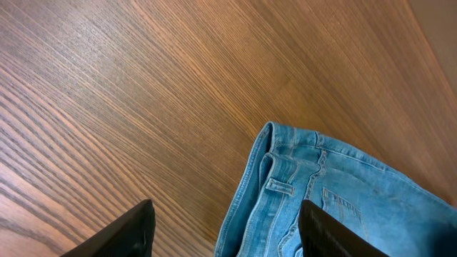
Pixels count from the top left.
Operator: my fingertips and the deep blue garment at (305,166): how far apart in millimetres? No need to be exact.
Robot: 244 millimeters
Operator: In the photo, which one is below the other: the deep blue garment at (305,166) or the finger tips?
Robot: the finger tips
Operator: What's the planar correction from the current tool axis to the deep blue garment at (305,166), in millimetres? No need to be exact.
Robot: 104 millimeters right and 112 millimeters down
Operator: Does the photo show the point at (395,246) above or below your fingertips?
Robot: below
